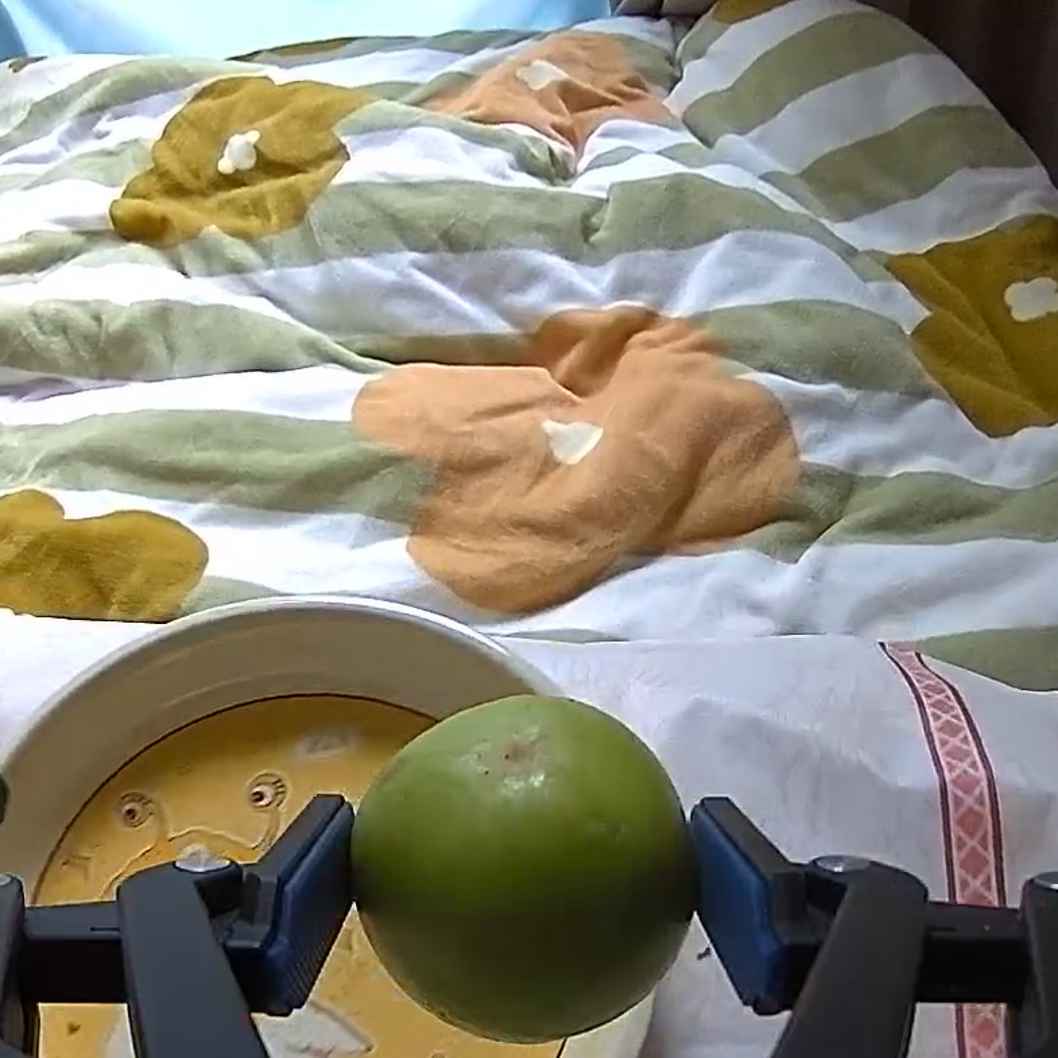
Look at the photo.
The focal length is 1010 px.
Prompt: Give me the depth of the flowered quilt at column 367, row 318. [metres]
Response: 0.71 m

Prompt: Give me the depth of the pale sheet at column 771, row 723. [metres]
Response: 0.29 m

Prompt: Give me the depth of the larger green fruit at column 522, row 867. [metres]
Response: 0.11 m

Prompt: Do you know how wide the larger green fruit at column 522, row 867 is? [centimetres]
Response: 4 cm

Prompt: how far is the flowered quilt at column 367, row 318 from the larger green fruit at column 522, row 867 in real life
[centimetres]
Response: 65 cm

